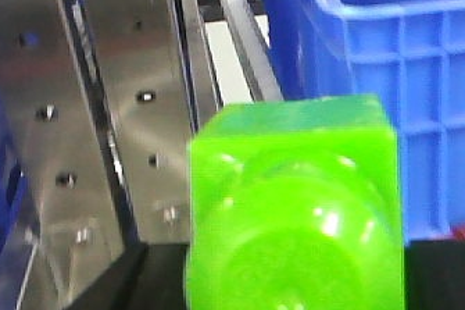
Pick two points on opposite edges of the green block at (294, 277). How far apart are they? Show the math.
Actual size ≈ 2.8 cm
Edge pixels: (186, 280), (402, 275)
Size in the image = √((402 − 186)² + (280 − 275)²) = 216 px
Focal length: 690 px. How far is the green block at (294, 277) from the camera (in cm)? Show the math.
Distance from the camera = focal length × actual size ÷ size in the image = 690 × 2.8 ÷ 216 = 8.9 cm
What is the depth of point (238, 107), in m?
0.114
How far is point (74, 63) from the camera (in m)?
0.406
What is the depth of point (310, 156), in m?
0.095
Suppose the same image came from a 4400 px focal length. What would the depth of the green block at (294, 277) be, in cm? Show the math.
Distance from the camera = focal length × actual size ÷ size in the image = 4400 × 2.8 ÷ 216 = 57.0 cm
